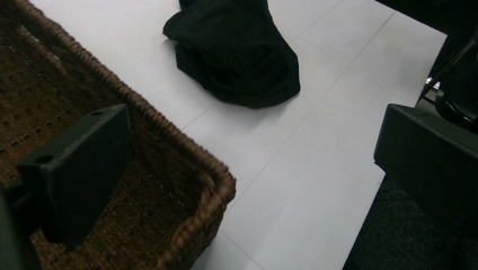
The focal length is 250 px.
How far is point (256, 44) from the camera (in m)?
0.25
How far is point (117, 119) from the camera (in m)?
0.07
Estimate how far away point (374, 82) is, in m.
0.36
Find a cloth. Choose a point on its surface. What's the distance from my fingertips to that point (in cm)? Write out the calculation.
Where the fingertips would meet: at (249, 124), depth ~ 10.8 cm
Cloth: at (237, 53), depth ~ 24.9 cm
Forward = object depth - fingertip depth = 24.9 - 10.8 = 14.1 cm
Right of the fingertips ~ -0.7 cm
Down from the fingertips ~ -7.9 cm
Total distance = sqrt(forward**2 + right**2 + down**2) = sqrt(14.1**2 + (-0.7)**2 + (-7.9)**2) = 16.2 cm
